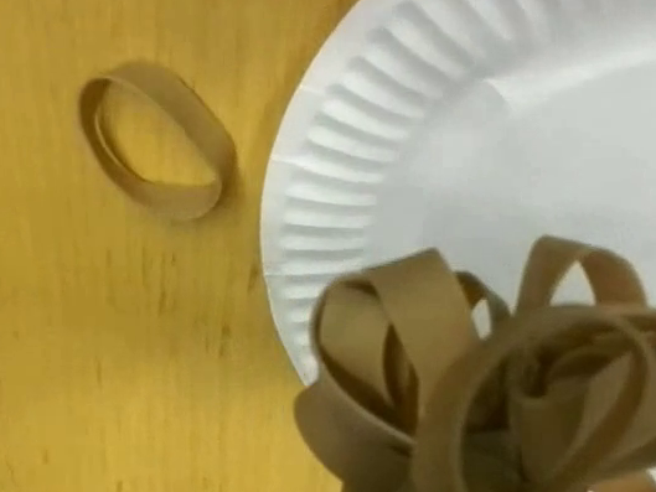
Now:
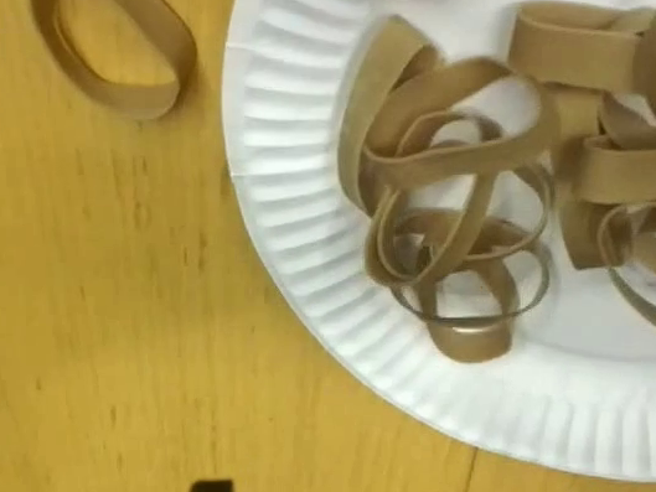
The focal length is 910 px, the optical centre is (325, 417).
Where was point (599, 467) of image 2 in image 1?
out of view
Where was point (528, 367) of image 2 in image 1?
hidden
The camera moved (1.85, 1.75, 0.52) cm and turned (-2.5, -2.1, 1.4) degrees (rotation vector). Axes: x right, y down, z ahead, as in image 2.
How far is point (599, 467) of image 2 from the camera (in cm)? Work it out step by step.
In image 1: out of view, so can't triangulate
Depth by eye ~ 31.1 cm
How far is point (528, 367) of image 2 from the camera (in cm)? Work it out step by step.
In image 1: hidden, so can't triangulate
Depth by eye ~ 30.4 cm
